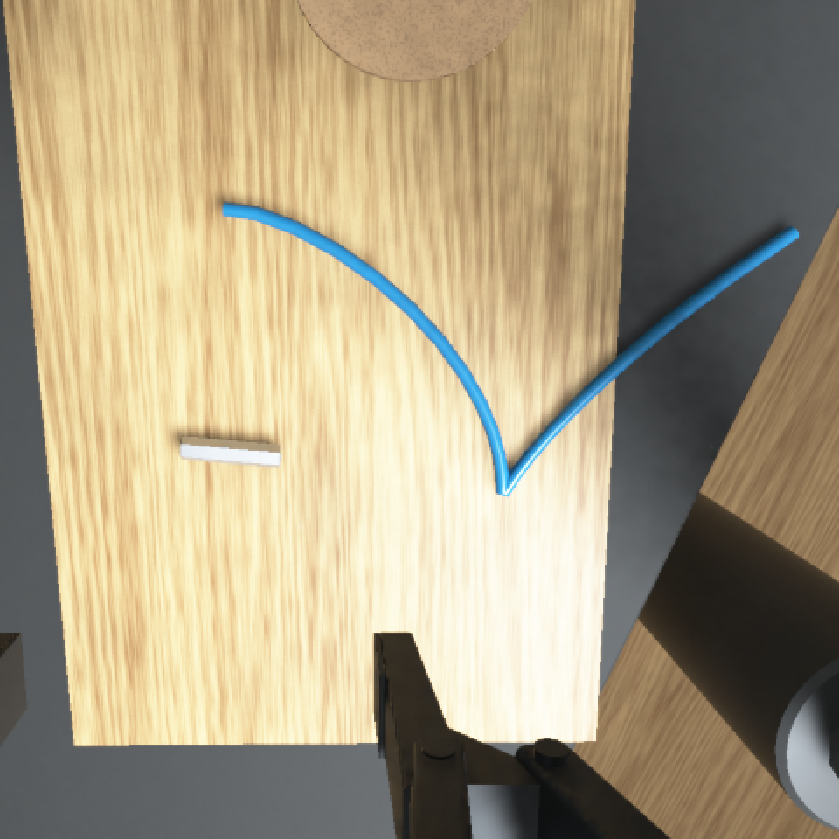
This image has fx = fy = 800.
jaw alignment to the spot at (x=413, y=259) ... 5.9 centimeters to the right / 8.2 centimeters up.
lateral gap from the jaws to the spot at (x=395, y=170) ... 5.1 centimeters to the right.
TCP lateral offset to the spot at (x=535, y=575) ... 11.4 centimeters to the right.
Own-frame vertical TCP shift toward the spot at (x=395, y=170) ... Up.
